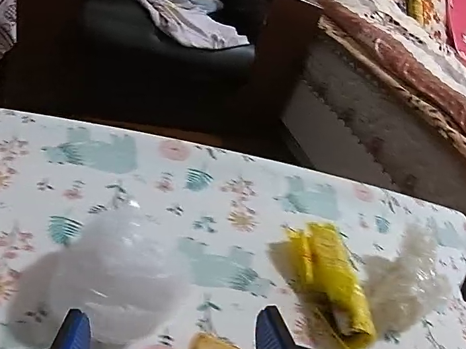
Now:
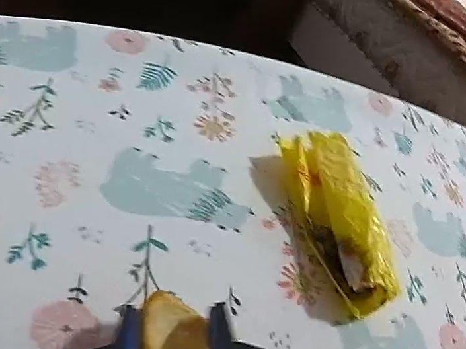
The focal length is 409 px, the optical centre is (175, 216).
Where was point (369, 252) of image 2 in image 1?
[352, 309]
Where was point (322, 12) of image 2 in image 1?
[312, 90]
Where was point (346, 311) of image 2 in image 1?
out of view
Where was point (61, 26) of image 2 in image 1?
[123, 134]
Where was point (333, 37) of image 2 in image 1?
[322, 114]
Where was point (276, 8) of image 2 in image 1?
[269, 87]
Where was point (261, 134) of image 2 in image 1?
[275, 225]
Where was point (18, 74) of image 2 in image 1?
[94, 174]
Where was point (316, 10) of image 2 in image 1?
[307, 88]
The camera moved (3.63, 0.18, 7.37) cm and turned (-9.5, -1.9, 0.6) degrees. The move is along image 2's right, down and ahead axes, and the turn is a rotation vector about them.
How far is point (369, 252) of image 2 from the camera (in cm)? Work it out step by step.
In image 1: (352, 309)
Lens distortion: too large to triangulate
Depth by eye ≈ 15.4 cm
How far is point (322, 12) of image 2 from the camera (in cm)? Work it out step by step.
In image 1: (312, 90)
Lens distortion: too large to triangulate
Depth by eye ≈ 105.3 cm
